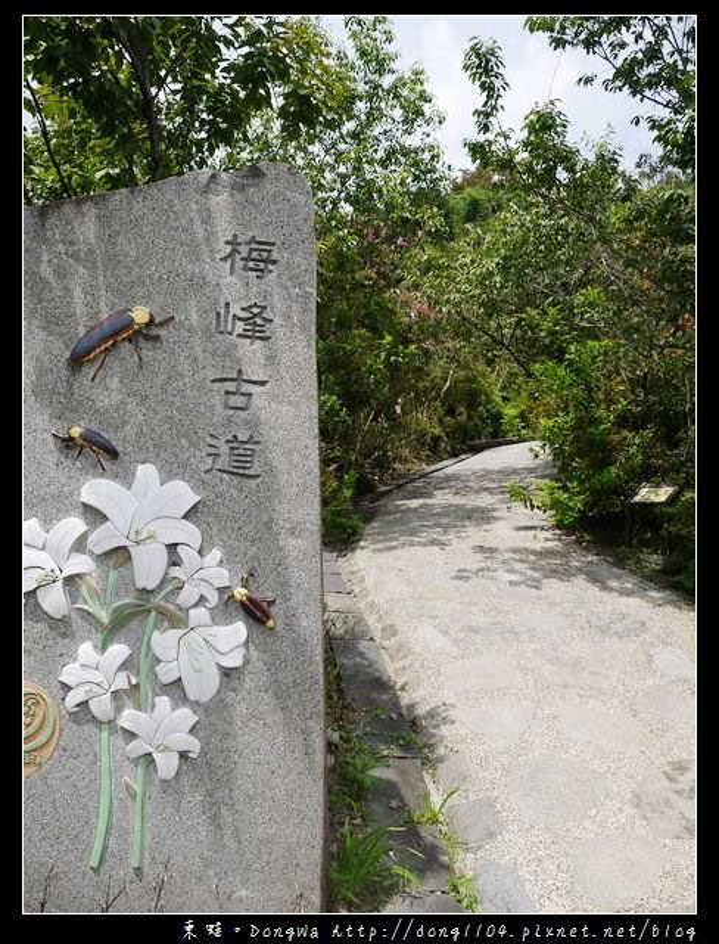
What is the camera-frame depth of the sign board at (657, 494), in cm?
548.4
